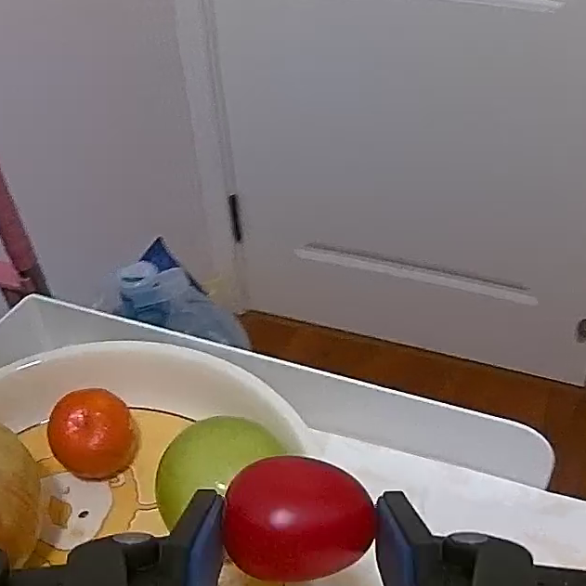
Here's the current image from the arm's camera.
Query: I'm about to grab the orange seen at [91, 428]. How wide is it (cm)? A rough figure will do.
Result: 4 cm.
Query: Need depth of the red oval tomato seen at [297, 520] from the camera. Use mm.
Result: 129 mm.
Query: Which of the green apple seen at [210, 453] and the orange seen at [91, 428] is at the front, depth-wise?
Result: The green apple.
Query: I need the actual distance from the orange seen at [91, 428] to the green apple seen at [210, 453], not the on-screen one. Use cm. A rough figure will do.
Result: 7 cm.
